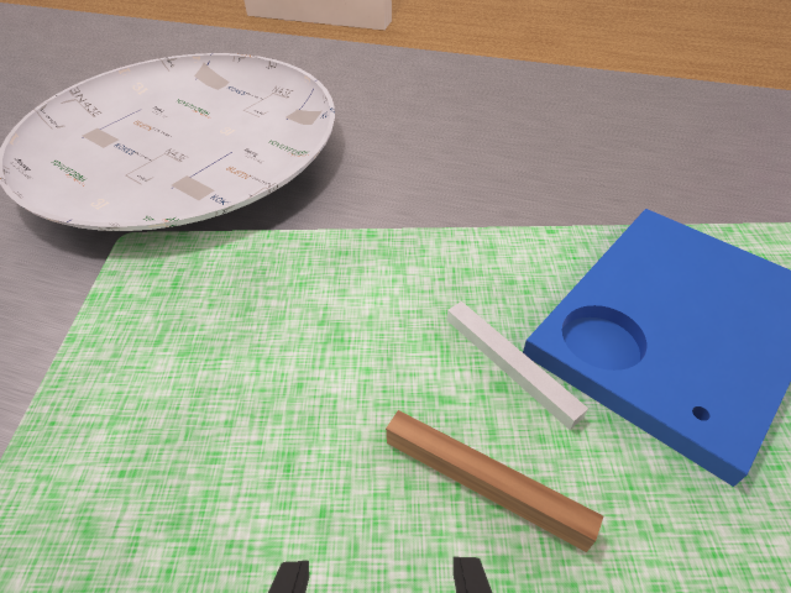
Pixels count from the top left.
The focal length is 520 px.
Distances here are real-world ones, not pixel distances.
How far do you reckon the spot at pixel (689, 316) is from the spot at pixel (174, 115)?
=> 46 cm
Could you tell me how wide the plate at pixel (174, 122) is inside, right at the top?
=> 27 cm
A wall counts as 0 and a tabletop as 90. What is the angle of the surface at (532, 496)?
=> 90°
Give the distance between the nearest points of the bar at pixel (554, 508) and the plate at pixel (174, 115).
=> 20 cm
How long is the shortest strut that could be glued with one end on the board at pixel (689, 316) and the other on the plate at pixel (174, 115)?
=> 21 cm
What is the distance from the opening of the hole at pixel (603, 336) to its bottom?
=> 1 cm
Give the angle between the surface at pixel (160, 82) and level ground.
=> 26°
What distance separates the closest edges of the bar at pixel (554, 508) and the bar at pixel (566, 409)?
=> 4 cm
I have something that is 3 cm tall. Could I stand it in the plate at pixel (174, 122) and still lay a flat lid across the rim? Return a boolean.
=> false
